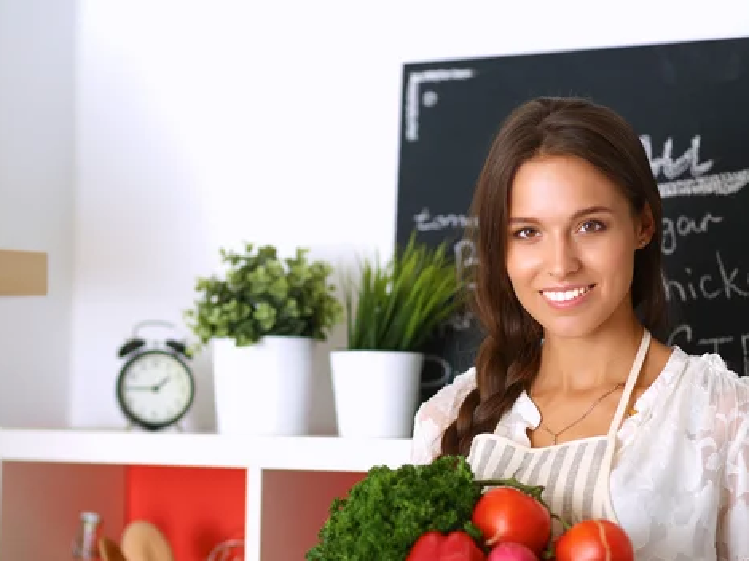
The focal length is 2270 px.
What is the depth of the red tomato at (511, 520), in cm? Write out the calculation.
Opposite edges: (472, 520), (551, 520)
Physical size ≈ 7.0 cm
Size in the image = 551 − 472 = 79 px
Depth = focal length × physical size ÷ size in the image = 2270 × 7.0 ÷ 79 = 201.1 cm
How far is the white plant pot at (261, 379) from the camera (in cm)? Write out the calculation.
Opposite edges: (213, 385), (312, 385)
Physical size ≈ 11.5 cm
Size in the image = 312 − 213 = 99 px
Depth = focal length × physical size ÷ size in the image = 2270 × 11.5 ÷ 99 = 263.7 cm
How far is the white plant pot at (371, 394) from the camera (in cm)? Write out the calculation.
Opposite edges: (332, 392), (419, 392)
Physical size ≈ 9.8 cm
Size in the image = 419 − 332 = 87 px
Depth = focal length × physical size ÷ size in the image = 2270 × 9.8 ÷ 87 = 255.7 cm
